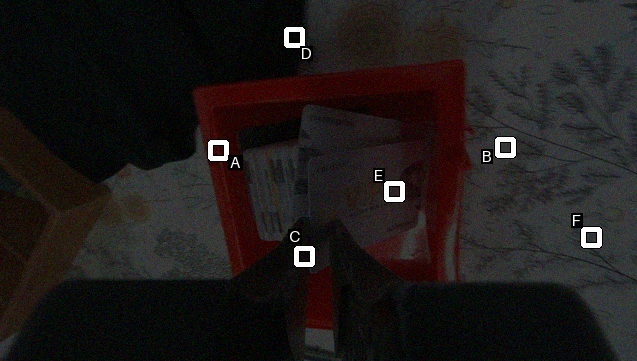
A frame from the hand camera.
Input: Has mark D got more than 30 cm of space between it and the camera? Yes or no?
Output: no
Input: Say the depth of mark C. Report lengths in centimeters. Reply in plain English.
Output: From the viewpoint of this photo, mark C is 10.6 cm away.
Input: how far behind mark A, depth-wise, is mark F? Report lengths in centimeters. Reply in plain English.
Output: Seen from the camera, mark F lies further off than mark A by about 3.6 cm.
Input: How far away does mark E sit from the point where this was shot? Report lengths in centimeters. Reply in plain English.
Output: In camera coordinates, mark E has a depth of 16.9 cm.
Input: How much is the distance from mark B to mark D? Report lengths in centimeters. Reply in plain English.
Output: The estimated distance from mark D to mark B is 14.1 cm.
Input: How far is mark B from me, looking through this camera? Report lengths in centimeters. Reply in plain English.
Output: Seen from the camera, mark B lies at a depth of 19.2 cm.
